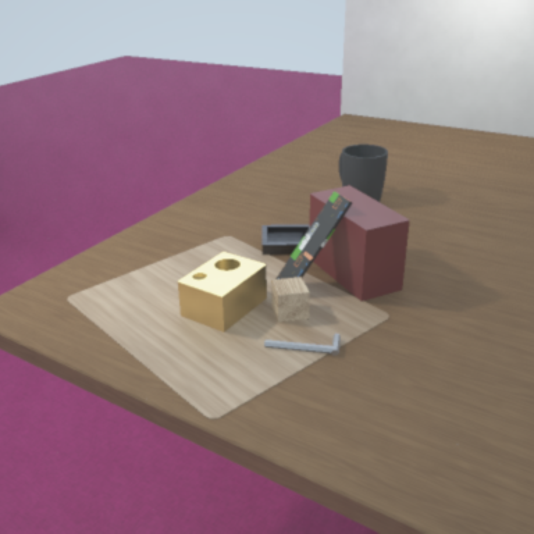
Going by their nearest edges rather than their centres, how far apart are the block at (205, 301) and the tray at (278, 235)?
10.3 cm.
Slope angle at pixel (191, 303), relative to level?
90°.
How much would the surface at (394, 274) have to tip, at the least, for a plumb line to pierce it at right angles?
90°.
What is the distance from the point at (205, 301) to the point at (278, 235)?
26.4 cm.
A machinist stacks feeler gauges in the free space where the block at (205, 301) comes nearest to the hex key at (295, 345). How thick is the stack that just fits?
5.6 cm.
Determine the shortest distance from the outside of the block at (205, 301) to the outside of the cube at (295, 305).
1.6 cm.
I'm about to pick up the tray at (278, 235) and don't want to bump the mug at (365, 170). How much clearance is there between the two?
12.8 cm.
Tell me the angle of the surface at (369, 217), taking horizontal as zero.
0°.
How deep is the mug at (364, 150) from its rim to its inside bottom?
9.3 cm.
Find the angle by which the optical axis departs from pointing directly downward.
62°.
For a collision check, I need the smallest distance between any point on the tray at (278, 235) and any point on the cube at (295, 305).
13.9 cm.
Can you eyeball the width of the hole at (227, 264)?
3.5 cm.
